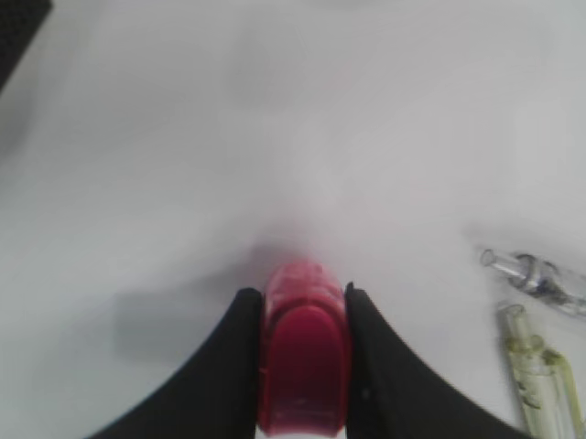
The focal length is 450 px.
Roughly how far is the surface at 319,194 from the surface at 581,372 in the actual scene? Use millimeters. Leave out the unit.
100
Roughly how far is the surface at 95,358 from the surface at 71,151 in the actual scene? Use millimeters. Leave out the unit.
59
Roughly how far is the surface at 454,198 from the surface at 72,292 in the actual scene? Use millimeters. Leave out the unit.
114
Could you estimate how far the surface at 95,358 is from the camera? Use millimeters. Leave out the unit.
131
